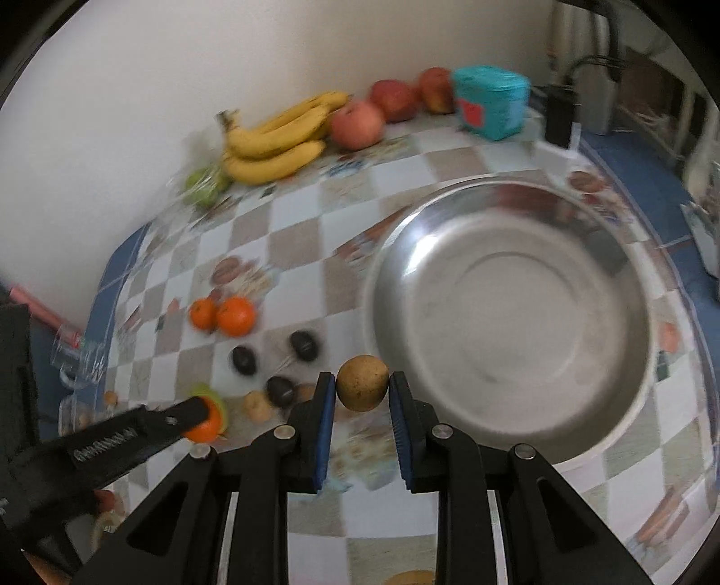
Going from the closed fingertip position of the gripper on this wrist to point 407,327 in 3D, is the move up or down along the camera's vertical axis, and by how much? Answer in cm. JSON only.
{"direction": "up", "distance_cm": 2.3}

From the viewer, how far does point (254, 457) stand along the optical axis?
2.61 inches

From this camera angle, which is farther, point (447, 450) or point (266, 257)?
point (266, 257)

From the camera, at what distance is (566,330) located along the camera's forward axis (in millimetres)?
169

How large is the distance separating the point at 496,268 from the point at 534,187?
0.088m

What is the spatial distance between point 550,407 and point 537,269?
0.371 feet

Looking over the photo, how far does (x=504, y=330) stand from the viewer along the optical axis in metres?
0.188

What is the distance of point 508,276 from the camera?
203 millimetres

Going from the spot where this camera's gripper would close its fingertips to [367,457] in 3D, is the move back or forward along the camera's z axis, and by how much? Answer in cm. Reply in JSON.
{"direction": "forward", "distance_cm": 5.0}

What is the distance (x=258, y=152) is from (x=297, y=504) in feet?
1.387

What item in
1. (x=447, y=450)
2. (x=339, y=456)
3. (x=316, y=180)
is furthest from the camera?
(x=316, y=180)

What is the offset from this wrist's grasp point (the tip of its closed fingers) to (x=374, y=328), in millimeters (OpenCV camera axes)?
(10, -24, 60)

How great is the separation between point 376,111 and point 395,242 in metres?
0.225

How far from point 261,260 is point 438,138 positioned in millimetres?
274

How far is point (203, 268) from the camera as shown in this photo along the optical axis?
333mm

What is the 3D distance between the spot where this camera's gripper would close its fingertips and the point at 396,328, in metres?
0.082

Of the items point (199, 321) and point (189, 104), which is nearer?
point (199, 321)

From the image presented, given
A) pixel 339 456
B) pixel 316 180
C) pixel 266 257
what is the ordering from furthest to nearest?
pixel 316 180 → pixel 266 257 → pixel 339 456

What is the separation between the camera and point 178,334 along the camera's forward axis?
299 mm

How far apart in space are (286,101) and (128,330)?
0.480 m

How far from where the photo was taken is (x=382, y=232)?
26.0 centimetres

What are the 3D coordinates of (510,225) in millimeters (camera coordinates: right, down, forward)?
(138, -77, 217)

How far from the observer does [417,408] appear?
0.096m

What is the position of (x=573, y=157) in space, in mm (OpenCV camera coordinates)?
(236, -168, 200)

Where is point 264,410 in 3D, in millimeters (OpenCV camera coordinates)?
(-75, 81, 202)

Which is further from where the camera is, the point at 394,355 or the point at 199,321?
the point at 199,321

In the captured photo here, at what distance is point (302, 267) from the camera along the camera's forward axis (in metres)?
0.274
